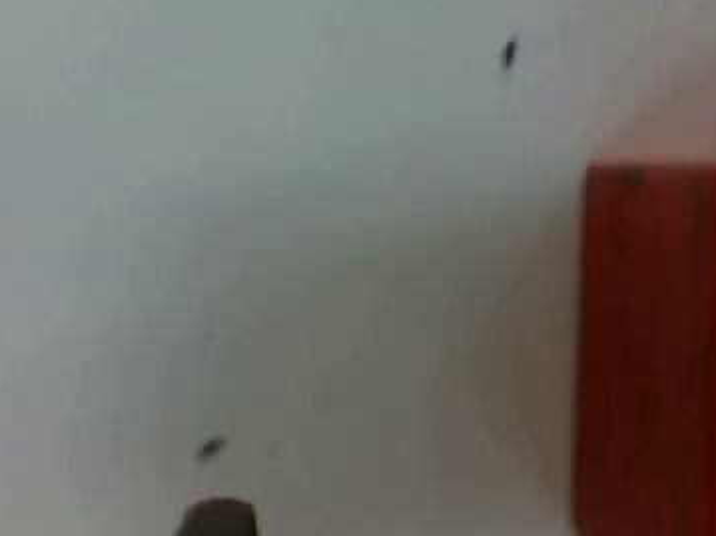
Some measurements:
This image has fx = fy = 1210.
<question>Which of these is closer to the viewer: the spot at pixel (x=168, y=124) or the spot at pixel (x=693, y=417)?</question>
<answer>the spot at pixel (x=693, y=417)</answer>
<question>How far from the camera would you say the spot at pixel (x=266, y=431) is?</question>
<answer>15.9 cm</answer>
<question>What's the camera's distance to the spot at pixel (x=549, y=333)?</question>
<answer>16.2 cm</answer>
